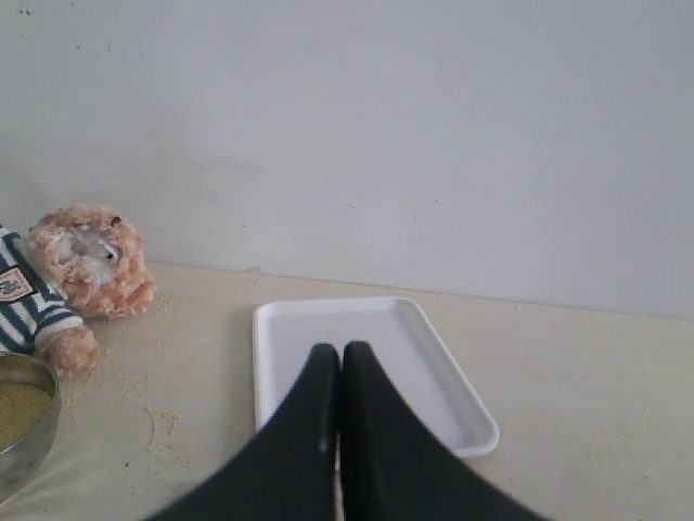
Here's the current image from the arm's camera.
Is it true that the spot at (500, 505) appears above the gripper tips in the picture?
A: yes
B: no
B
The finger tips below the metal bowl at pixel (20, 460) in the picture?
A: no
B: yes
A
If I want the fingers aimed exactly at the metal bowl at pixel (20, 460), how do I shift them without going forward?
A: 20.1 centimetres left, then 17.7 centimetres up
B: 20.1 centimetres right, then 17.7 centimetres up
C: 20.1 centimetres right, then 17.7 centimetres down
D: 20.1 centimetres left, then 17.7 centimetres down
D
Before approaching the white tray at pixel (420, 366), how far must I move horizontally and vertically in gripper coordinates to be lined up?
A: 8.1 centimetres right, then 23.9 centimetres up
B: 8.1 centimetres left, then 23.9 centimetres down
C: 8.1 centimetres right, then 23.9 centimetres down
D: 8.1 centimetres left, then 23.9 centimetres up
C
